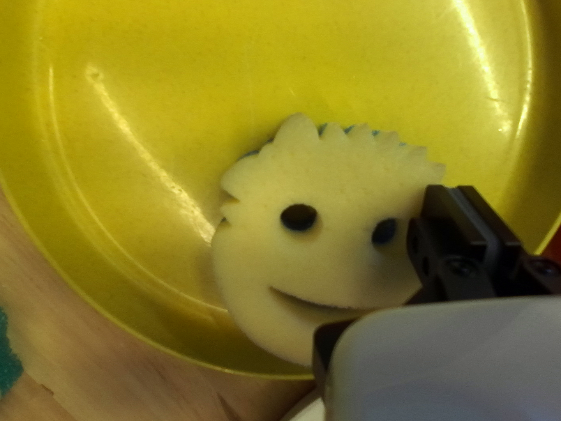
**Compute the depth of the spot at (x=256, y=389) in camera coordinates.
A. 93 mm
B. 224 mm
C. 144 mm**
B

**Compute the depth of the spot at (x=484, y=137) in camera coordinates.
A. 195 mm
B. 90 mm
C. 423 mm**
A

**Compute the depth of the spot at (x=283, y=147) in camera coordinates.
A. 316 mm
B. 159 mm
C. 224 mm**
B

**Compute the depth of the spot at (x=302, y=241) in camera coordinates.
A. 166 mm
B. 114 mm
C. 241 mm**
A

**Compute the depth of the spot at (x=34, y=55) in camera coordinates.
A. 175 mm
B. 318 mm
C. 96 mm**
A

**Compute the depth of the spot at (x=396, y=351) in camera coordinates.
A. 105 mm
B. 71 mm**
B

